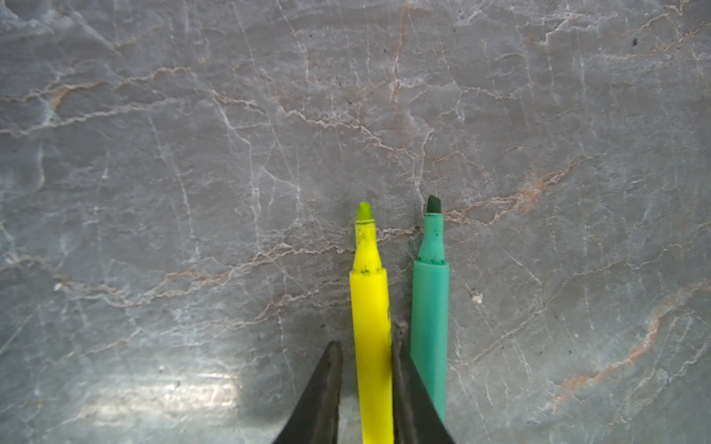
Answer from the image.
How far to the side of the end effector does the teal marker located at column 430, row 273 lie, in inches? right by 1 inch
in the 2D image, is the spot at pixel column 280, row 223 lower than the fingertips nope
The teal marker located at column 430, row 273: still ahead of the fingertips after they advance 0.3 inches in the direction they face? yep
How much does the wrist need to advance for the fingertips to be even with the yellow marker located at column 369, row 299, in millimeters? 8 millimeters
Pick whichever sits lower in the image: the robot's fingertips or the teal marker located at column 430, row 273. the robot's fingertips
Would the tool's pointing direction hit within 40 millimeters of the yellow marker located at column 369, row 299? yep
